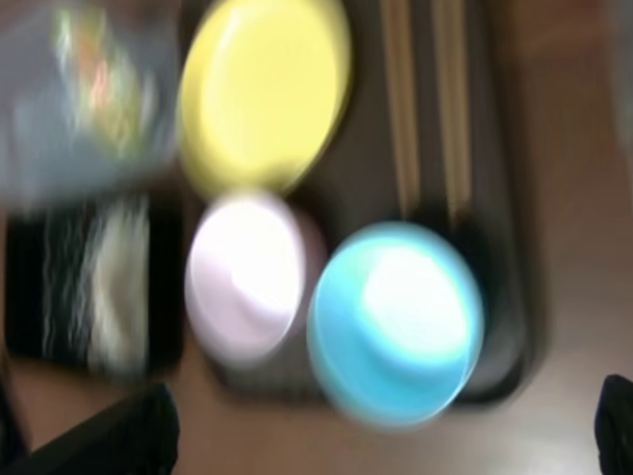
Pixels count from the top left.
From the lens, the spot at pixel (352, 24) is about 394 mm away.
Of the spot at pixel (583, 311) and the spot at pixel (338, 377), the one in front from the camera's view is the spot at pixel (583, 311).
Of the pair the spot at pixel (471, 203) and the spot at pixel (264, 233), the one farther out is the spot at pixel (264, 233).
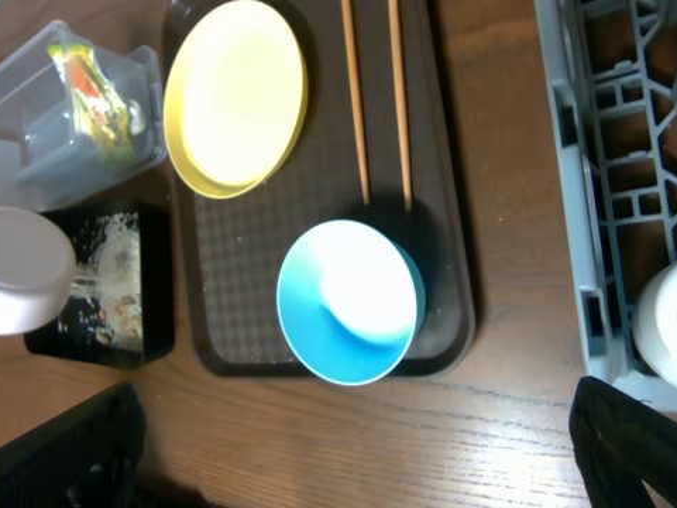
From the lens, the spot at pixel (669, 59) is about 256 mm away.
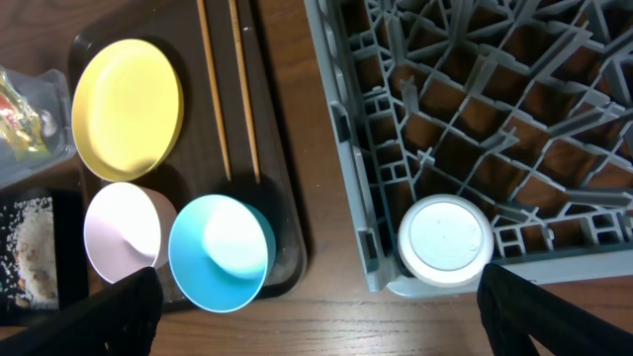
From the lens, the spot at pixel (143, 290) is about 87 mm away.
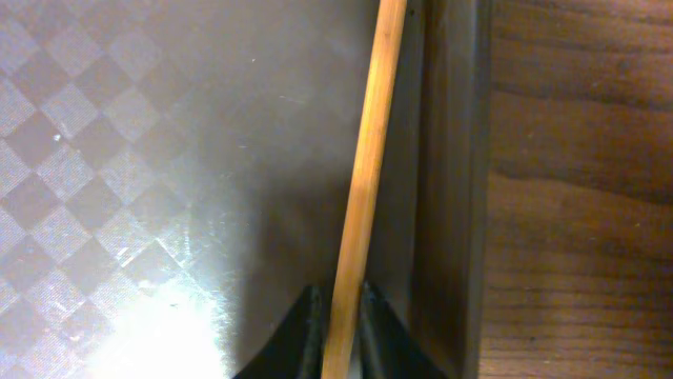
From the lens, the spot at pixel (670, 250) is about 108 mm away.
